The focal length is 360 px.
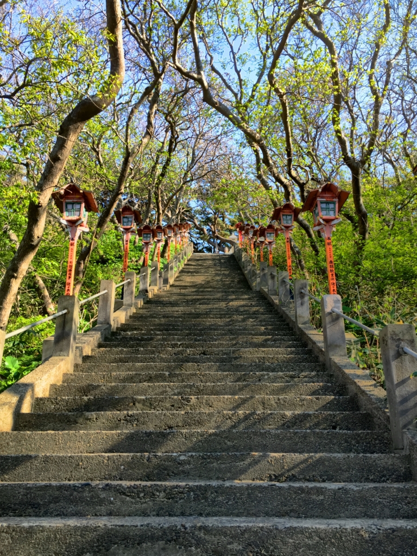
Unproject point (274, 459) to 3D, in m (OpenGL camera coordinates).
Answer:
(0.58, -1.60, -3.15)

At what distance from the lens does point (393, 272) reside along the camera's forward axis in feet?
28.2

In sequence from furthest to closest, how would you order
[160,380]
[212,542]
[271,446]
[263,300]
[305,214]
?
[305,214] > [263,300] > [160,380] > [271,446] > [212,542]

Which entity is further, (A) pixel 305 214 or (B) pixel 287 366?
(A) pixel 305 214

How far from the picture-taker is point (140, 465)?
3115mm

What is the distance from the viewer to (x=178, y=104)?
43.5ft

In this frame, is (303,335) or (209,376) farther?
(303,335)

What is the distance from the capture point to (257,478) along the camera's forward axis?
3.04m

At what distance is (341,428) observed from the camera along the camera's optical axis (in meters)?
3.83

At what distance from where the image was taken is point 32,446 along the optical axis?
3.47 metres

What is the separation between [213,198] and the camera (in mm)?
16391

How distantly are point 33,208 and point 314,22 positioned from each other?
32.6 ft

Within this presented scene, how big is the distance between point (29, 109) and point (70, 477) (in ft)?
18.3

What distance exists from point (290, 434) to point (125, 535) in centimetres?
185

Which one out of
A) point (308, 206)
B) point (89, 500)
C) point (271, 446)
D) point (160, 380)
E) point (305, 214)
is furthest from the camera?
point (305, 214)

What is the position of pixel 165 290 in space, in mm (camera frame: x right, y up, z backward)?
(-1515, -448, -12492)

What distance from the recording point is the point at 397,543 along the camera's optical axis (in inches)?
89.9

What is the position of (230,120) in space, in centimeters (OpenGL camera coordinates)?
(67, 482, -1091)

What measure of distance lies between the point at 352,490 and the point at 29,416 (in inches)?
130

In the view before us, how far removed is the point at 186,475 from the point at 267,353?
3.16m

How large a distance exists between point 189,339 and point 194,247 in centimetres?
2888

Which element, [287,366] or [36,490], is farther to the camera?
[287,366]

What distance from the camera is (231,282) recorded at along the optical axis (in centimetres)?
1480
